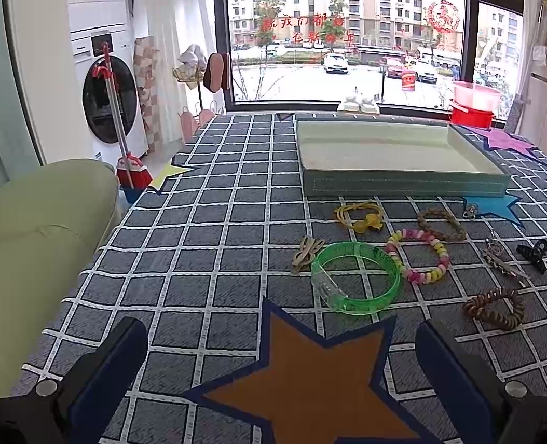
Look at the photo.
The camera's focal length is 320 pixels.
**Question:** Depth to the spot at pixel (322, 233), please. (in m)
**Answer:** 0.321 m.

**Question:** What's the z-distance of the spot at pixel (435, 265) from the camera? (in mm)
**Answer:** Looks like 270 mm.

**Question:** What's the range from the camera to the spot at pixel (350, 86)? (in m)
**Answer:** About 2.112 m from the camera.

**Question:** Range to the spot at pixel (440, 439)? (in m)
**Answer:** It's about 0.142 m away.

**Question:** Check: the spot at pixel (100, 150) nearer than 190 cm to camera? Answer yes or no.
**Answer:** yes

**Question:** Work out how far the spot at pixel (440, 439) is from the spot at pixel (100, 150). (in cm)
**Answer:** I'd say 174.1 cm.

